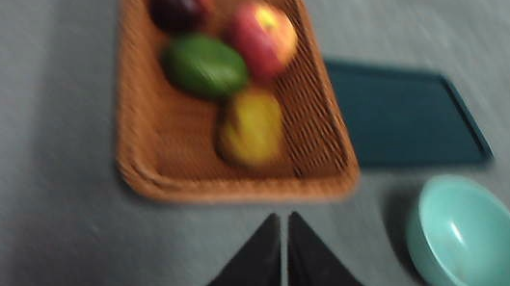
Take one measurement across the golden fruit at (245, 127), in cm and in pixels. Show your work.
True size ~ 5.7 cm
Edges: (221, 127), (282, 127)
Size in pixels = 282 - 221 = 61 px
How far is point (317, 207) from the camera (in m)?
0.417
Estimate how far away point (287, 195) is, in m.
0.336
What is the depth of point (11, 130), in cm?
34.8
